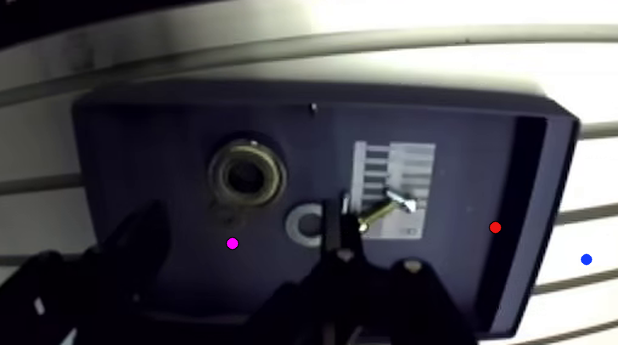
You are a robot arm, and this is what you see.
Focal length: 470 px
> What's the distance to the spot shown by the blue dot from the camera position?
23.7 centimeters
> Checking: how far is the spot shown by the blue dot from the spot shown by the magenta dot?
20.2 centimeters
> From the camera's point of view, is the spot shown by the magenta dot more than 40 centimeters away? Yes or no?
No
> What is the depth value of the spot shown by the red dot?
21.9 centimeters
